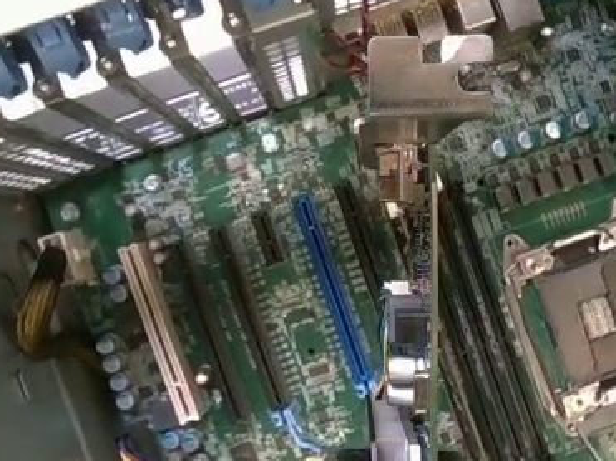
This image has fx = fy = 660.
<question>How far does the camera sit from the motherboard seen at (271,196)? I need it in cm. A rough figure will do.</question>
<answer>31 centimeters.</answer>
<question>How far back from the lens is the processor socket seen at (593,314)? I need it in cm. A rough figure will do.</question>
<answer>30 centimeters.</answer>
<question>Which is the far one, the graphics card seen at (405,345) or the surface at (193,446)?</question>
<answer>The surface at (193,446).</answer>
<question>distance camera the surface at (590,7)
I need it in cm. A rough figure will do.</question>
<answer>31 centimeters.</answer>
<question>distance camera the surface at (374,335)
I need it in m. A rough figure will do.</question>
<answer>0.31 meters.</answer>
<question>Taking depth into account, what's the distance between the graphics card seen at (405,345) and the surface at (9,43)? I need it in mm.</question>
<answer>148 millimeters.</answer>
